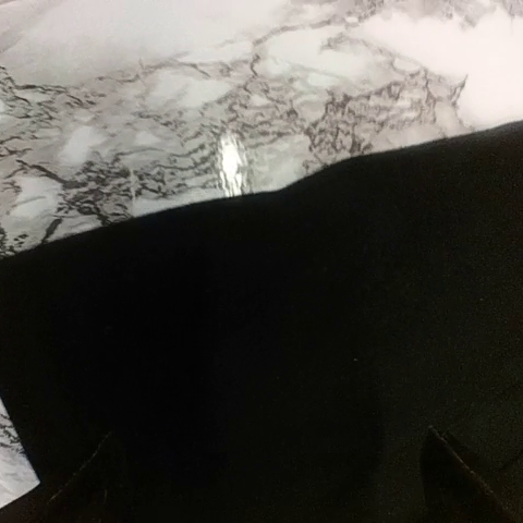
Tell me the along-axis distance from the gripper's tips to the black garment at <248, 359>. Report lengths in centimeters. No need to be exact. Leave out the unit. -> 3
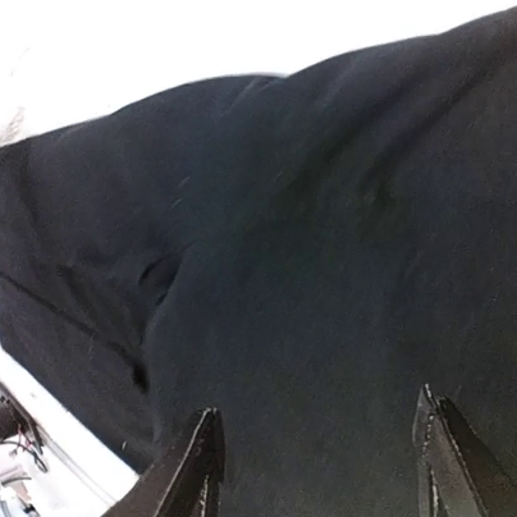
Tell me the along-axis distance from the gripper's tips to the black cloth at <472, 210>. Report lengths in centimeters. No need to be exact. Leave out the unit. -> 5
